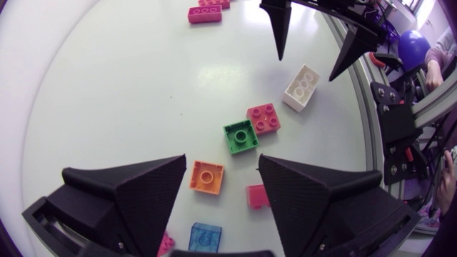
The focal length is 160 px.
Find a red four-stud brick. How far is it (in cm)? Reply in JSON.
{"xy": [263, 118], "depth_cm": 17.9}
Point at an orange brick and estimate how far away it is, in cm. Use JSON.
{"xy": [206, 177], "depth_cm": 16.0}
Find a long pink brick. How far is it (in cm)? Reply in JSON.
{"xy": [205, 13], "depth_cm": 25.3}
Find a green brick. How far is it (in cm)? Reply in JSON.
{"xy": [240, 135], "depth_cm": 17.5}
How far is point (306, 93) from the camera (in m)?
0.20
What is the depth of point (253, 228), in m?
0.15
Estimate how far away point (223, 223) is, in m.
0.16
